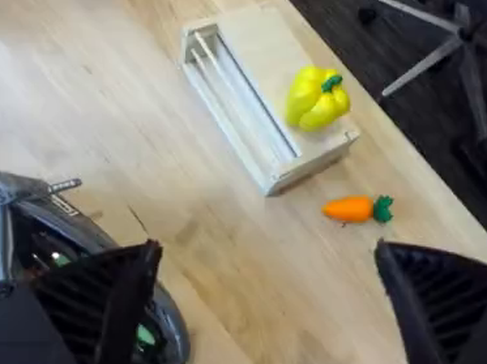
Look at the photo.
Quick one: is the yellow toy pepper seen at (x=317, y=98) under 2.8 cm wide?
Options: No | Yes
No
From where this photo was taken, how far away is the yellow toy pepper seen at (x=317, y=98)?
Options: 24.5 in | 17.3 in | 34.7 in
17.3 in
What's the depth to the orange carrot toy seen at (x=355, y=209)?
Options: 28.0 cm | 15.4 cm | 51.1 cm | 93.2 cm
51.1 cm
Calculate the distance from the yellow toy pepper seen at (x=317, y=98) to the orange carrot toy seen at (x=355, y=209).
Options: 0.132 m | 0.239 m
0.132 m
